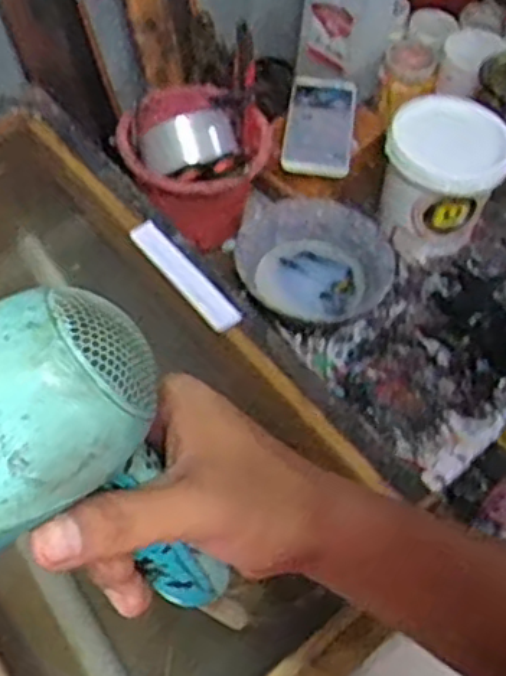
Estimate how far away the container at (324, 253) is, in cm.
87.0
